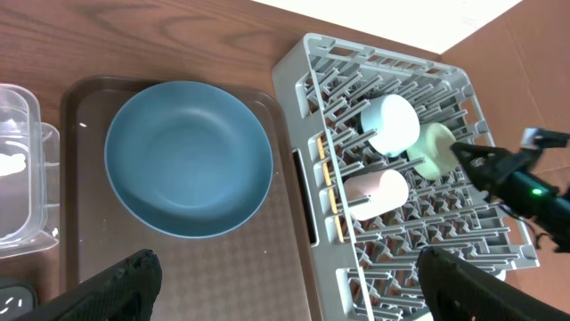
Pulling the dark blue bowl at 189,160 to centre it in the picture: is the leading edge its left or right side?
Right.
If the image were mirrored left to right before planning, on which side, right or left, would the dark blue bowl at 189,160 appear?
Right.
